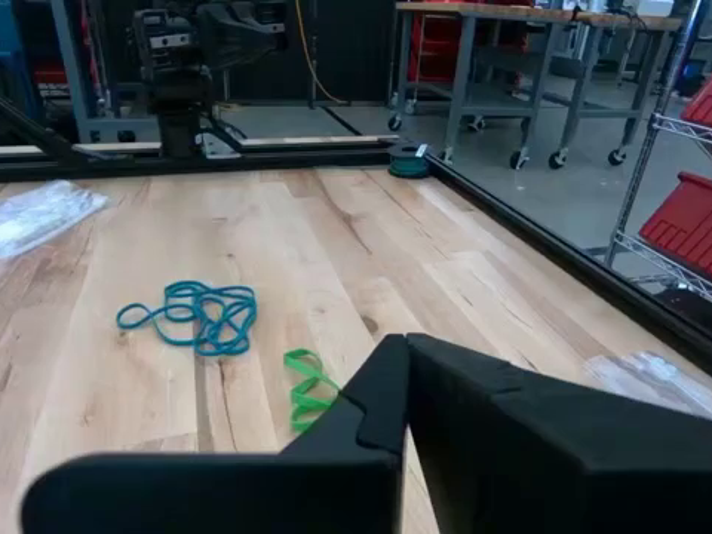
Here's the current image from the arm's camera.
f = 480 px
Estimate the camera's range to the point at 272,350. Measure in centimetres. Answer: About 34.8 centimetres
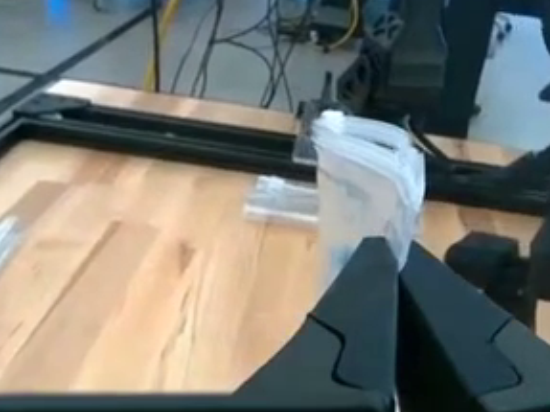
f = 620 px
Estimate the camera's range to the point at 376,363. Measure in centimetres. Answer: About 6.4 centimetres
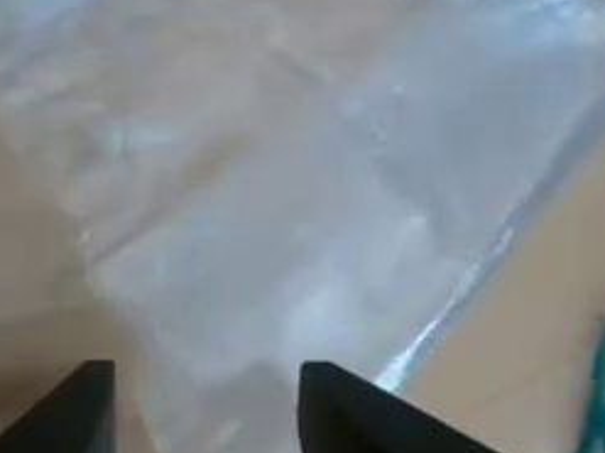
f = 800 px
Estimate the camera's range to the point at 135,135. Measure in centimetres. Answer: About 12.2 centimetres
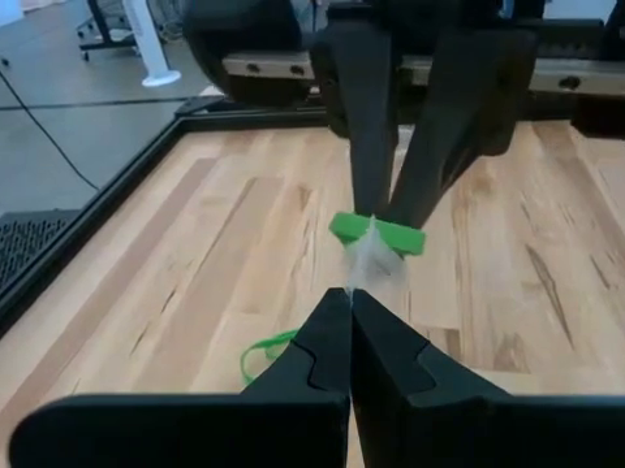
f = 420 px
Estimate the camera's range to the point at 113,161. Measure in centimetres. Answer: About 233.8 centimetres
